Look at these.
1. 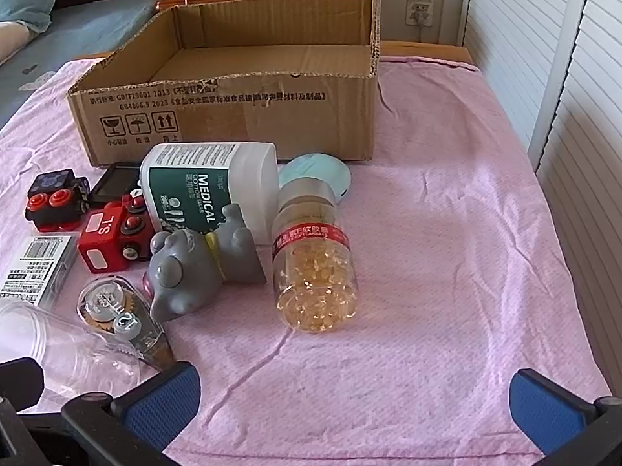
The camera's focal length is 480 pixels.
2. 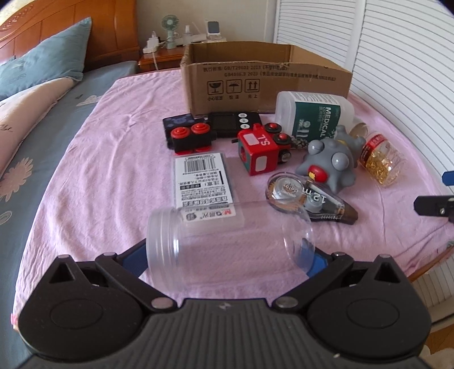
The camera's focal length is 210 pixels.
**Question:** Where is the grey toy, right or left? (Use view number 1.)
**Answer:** Left

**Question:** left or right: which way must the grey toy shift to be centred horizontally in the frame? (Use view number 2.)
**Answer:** Left

